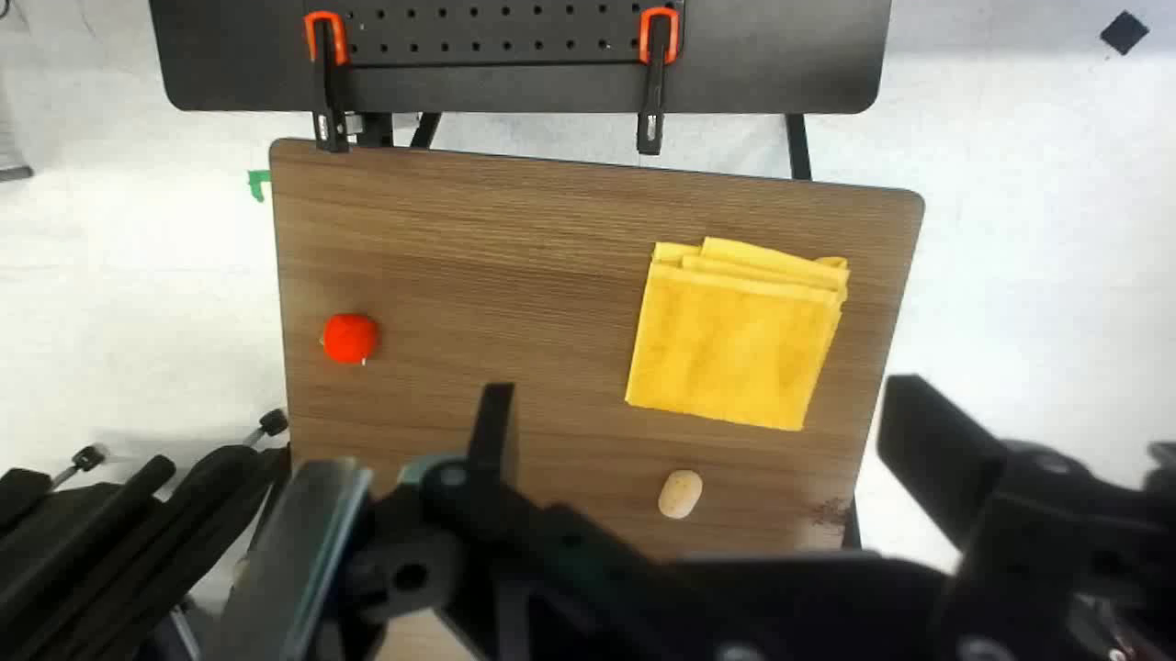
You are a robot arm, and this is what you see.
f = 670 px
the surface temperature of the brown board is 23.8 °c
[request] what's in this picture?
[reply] a robot gripper is over a brown board holding a folded yellow cloth, a small round red object and a small beige oval object, with a black surface with orange-tipped clamps at the top.
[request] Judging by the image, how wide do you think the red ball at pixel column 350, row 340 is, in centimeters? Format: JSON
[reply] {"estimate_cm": 5.8}
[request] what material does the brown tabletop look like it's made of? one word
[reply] wood
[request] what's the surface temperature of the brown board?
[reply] the brown board's surface is at 23.8 °c.
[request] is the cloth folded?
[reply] yes, it's folded
